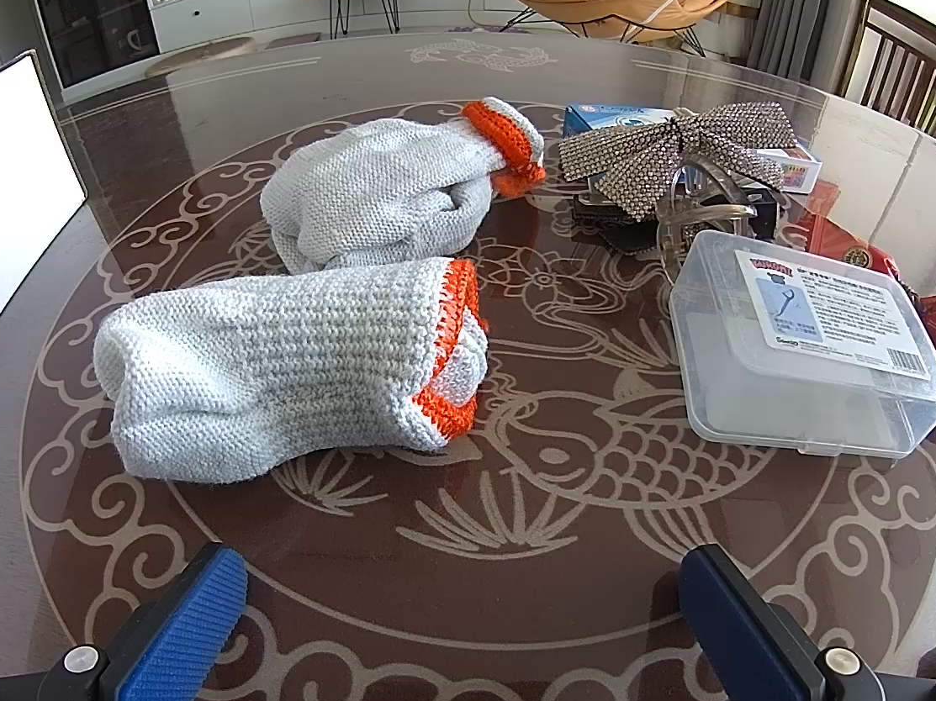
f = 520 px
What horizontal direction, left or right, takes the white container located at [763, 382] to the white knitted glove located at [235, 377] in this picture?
Left
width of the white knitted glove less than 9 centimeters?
Yes
